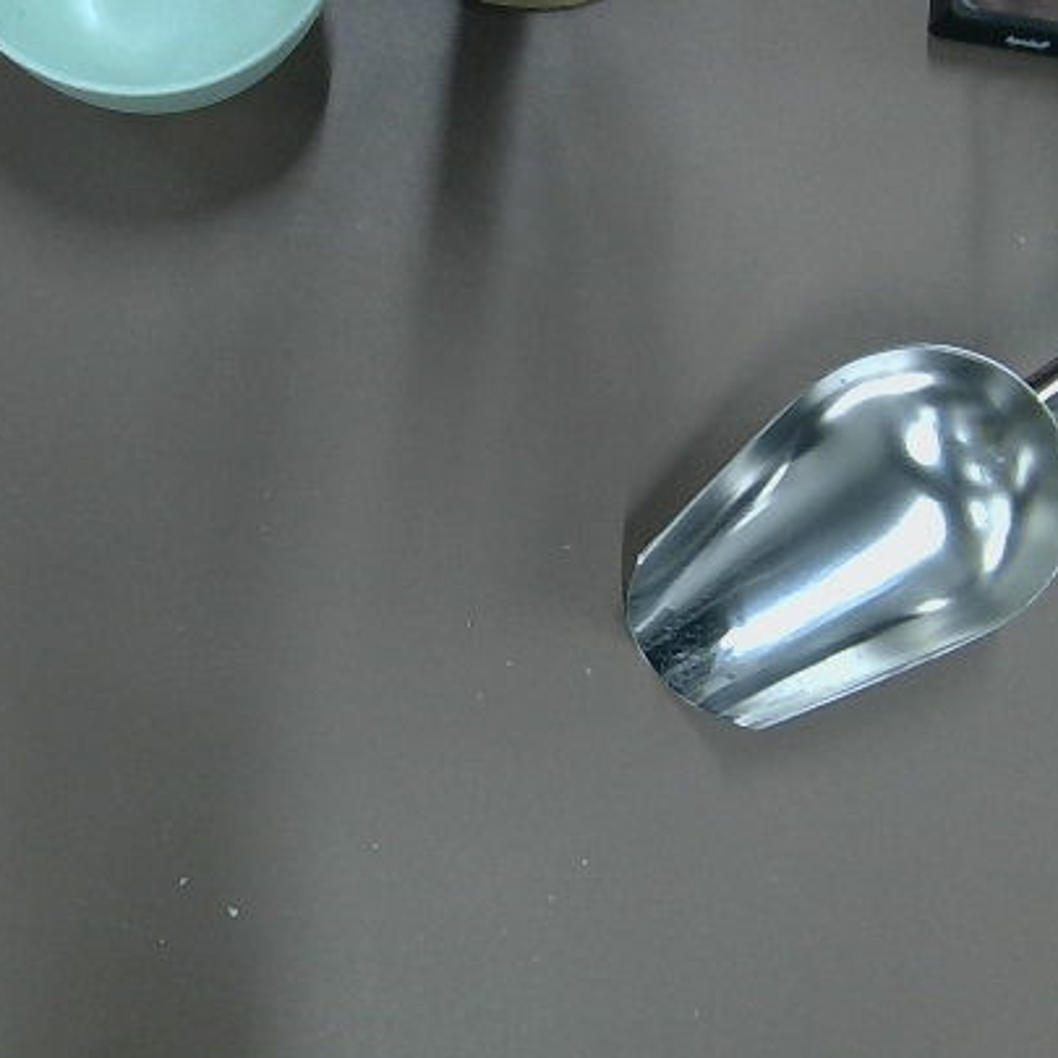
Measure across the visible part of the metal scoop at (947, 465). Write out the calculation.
Actual size: about 9.3 cm
Endpoints: (896, 348), (1013, 614)
Apparent size = sqrt((1013 - 896)^2 + (614 - 348)^2) = 291 px
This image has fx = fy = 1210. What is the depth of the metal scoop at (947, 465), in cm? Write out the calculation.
Distance from the camera = focal length * actual size / apparent size = 1210 * 9.3 / 291 = 38.7 cm
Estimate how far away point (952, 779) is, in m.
0.42
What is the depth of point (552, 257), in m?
0.43
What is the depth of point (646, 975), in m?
0.40
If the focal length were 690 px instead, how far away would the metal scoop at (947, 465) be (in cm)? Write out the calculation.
Distance from the camera = focal length * actual size / apparent size = 690 * 9.3 / 291 = 22.1 cm
